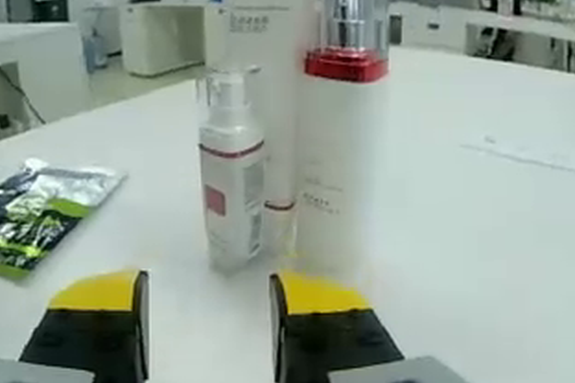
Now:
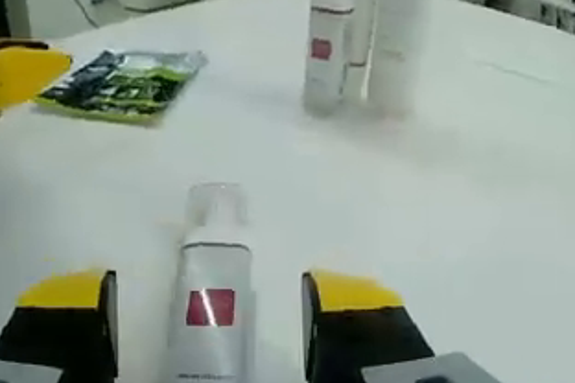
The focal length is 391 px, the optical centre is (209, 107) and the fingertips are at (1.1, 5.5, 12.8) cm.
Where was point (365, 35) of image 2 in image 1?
[288, 169]
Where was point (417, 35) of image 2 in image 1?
[357, 163]
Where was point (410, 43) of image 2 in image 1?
[346, 177]
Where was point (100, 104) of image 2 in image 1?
out of view
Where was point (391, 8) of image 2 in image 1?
[315, 133]
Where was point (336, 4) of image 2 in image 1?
[228, 144]
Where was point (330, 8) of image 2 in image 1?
[219, 149]
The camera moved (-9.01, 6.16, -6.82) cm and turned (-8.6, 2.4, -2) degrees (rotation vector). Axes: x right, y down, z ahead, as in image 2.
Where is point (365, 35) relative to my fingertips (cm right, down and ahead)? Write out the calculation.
Same point in image 1: (288, 169)
Lens distortion: too large to triangulate
Depth by eye ≈ 28.9 cm
Right of the camera ≈ 12.3 cm
Down from the camera ≈ -5.7 cm
Offset = (right, down, depth) − fingertips = (12.3, -5.7, 28.9) − (1.1, 5.5, 12.8) = (11.2, -11.2, 16.1) cm
Between the fingers? no
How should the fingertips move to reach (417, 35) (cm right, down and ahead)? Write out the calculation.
Same point in image 1: (357, 163)
Lens distortion: too large to triangulate
Depth by eye ≈ 26.1 cm
Right of the camera ≈ 15.6 cm
Down from the camera ≈ -5.4 cm
Offset = (right, down, depth) − fingertips = (15.6, -5.4, 26.1) − (1.1, 5.5, 12.8) = (14.5, -10.9, 13.3) cm
Between the fingers? no
